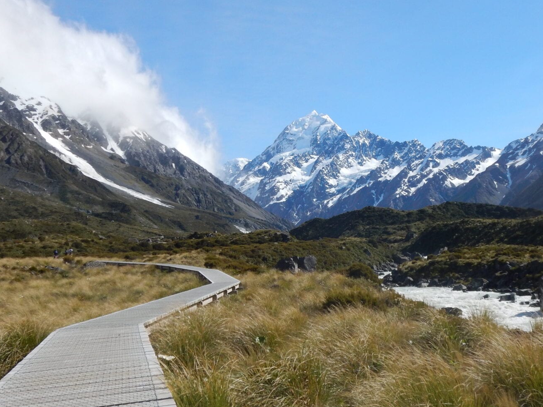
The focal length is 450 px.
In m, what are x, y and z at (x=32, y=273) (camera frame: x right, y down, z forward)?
(-11.75, 3.51, 23.80)

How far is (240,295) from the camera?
15034 millimetres

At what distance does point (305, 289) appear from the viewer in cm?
1573

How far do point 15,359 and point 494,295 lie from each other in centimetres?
2565

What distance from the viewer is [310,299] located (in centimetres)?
1290

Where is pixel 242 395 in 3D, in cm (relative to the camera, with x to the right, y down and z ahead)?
(-28, 202, 481)

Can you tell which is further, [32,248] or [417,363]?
[32,248]

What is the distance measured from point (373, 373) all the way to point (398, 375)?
1188 mm

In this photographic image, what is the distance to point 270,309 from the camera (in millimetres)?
10581

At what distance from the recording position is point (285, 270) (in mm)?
28275

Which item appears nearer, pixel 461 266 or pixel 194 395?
pixel 194 395

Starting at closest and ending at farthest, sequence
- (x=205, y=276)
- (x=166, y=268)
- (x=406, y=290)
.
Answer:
(x=205, y=276)
(x=166, y=268)
(x=406, y=290)

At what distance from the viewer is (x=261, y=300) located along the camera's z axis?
39.3 ft

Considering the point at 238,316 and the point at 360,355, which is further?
the point at 238,316

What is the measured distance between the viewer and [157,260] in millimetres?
35907

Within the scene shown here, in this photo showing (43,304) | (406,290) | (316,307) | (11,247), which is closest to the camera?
(316,307)

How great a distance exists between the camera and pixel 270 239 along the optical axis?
5916 centimetres

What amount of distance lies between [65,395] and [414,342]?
5055 mm

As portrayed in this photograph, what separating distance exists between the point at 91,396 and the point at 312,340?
3327mm

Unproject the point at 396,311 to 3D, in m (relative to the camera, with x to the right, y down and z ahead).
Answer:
(3.03, 2.61, 10.60)

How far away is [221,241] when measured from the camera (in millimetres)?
54045

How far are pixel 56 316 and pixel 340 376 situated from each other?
7.94m

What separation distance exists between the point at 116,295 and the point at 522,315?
1654cm
